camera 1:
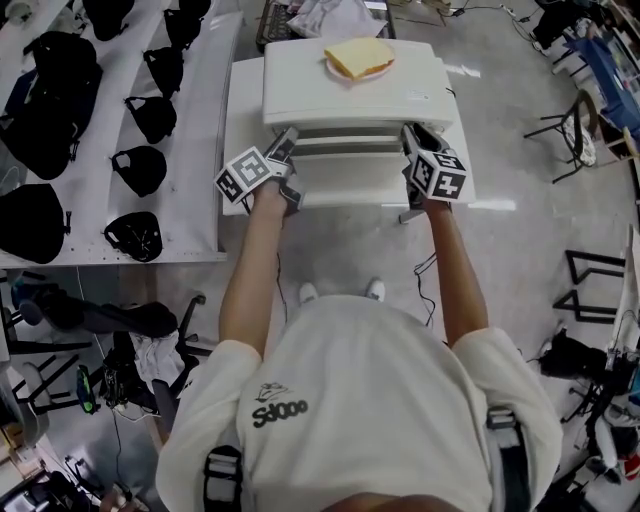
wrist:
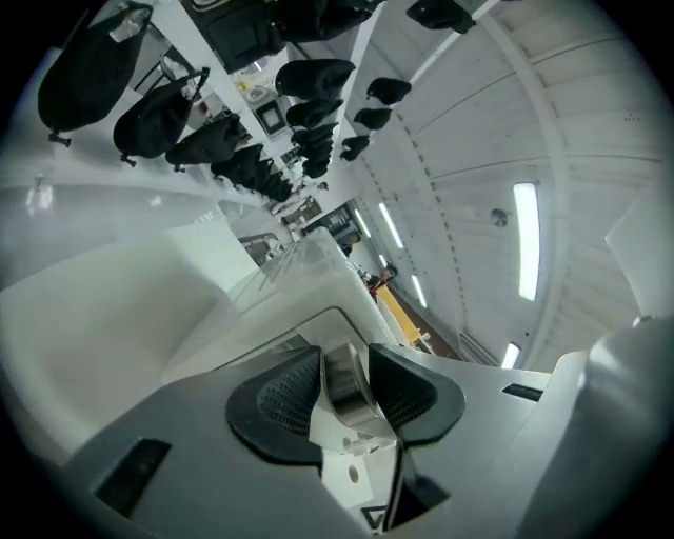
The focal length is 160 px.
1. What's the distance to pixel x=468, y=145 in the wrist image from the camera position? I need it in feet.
4.2 feet
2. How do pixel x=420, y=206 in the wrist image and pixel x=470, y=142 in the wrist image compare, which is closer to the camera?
Pixel x=470, y=142 in the wrist image
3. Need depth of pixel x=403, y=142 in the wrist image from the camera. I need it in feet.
6.9 feet
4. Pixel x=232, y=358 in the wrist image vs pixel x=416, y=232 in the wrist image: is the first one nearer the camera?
Yes
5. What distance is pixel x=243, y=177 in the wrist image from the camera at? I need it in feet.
2.0 feet
